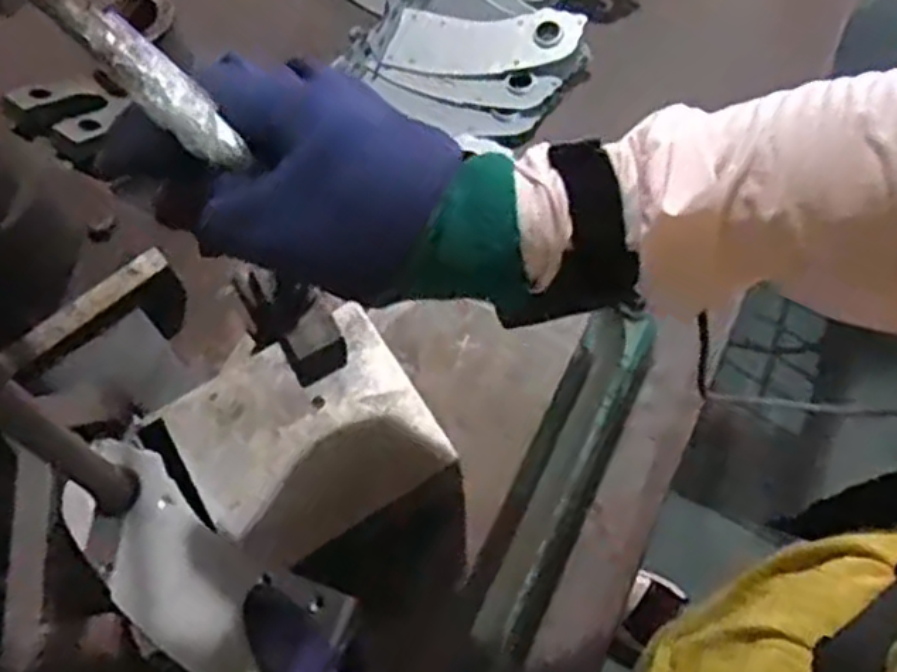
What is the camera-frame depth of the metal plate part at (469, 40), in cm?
81.3
